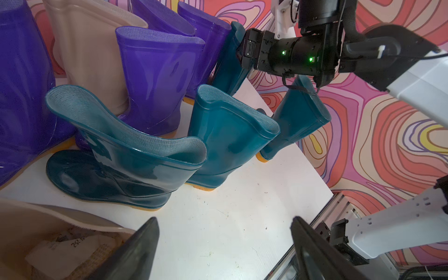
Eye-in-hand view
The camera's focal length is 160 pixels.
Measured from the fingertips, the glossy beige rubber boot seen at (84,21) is 0.384 metres away.
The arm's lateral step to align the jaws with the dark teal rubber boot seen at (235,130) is 0.020 metres to the right.
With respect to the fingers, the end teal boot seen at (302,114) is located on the right.
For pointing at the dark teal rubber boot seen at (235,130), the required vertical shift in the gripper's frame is down.
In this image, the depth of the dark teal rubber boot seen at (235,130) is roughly 0.288 metres.
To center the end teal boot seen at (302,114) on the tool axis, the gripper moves 0.210 metres to the right and 0.050 metres down.
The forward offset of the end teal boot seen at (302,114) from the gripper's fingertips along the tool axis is 0.342 metres.
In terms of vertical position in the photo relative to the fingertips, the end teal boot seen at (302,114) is further up.
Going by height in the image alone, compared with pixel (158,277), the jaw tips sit higher.
